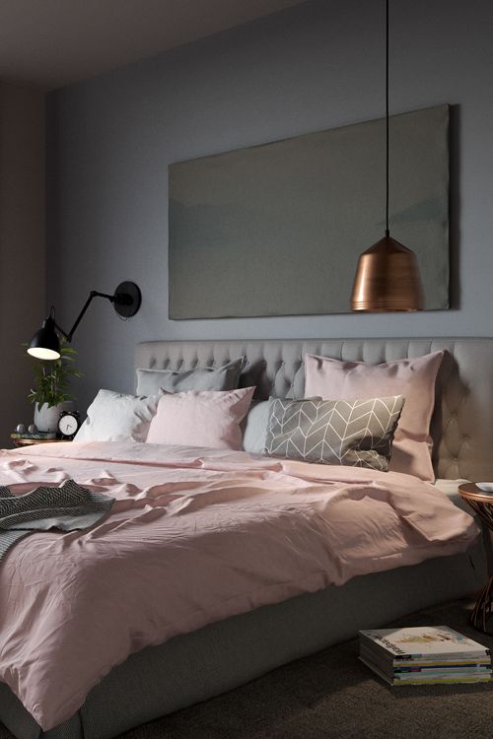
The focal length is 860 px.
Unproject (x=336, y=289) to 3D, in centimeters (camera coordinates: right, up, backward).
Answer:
(46, 41, -438)

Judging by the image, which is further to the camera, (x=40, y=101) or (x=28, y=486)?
(x=40, y=101)

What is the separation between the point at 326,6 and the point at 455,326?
5.98 feet

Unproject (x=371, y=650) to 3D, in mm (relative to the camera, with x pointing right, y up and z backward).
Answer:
(394, -889, -2715)

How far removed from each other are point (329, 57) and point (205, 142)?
96 cm

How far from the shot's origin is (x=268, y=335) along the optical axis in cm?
472

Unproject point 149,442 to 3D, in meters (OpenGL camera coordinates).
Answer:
(-0.48, -0.36, -4.23)

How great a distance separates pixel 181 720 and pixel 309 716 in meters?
0.35

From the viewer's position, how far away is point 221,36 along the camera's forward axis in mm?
4949

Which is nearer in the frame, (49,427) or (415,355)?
(415,355)

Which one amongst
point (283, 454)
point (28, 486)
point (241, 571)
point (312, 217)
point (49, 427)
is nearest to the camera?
point (241, 571)

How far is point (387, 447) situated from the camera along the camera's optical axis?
141 inches

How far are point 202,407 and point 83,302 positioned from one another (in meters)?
1.92

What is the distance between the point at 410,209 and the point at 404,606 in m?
1.88

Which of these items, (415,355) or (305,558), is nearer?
(305,558)

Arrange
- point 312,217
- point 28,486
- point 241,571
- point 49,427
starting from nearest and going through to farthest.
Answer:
point 241,571 < point 28,486 < point 312,217 < point 49,427

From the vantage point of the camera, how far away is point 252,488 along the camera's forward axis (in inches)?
118

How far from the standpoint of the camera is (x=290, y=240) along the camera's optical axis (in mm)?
4582

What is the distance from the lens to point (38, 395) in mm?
5559

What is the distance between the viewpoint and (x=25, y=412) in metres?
5.99

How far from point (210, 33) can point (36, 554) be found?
12.0 ft

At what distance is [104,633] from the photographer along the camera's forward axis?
2.08 meters

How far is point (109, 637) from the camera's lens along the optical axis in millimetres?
2086
